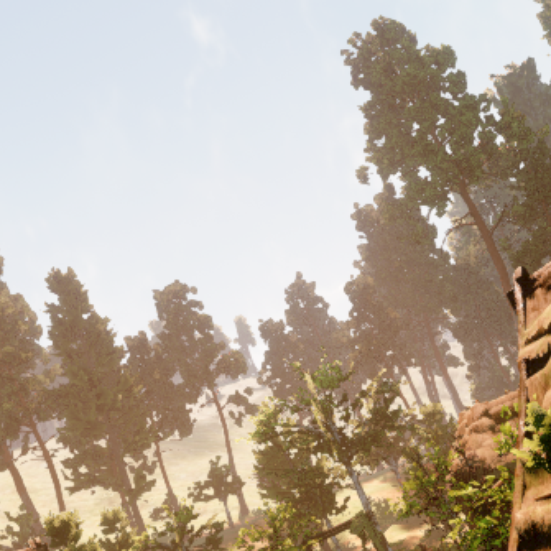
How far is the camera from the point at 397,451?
47.5m

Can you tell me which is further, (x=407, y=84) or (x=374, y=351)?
(x=407, y=84)

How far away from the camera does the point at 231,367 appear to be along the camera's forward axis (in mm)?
62403

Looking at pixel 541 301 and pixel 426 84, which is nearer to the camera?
pixel 541 301

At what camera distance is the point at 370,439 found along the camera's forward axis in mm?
34348

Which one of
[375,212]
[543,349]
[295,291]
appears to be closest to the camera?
[543,349]

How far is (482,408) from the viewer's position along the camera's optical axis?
23134mm

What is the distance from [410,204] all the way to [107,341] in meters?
37.5

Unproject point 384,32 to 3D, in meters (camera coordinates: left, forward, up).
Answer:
(-13.66, 68.77, 29.17)

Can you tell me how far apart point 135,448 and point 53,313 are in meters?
18.7

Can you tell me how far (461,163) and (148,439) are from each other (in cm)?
4540

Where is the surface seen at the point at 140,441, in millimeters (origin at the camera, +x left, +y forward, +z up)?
(13626, 53092, -17119)

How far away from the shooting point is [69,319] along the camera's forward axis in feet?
192

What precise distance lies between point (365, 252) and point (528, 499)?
67.1 metres

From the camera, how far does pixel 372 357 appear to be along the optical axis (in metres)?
60.6

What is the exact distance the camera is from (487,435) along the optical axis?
22006 millimetres

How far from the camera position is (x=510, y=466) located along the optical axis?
20.3 meters

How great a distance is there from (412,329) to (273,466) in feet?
103

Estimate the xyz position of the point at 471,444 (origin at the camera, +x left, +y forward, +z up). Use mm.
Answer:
(-8813, 22104, -7602)

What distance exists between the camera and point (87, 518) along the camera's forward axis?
73981 millimetres

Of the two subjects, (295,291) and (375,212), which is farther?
(295,291)

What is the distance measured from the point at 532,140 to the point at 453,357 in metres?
32.7

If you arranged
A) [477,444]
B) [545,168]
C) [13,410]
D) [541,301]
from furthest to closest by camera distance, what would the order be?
[545,168], [13,410], [477,444], [541,301]
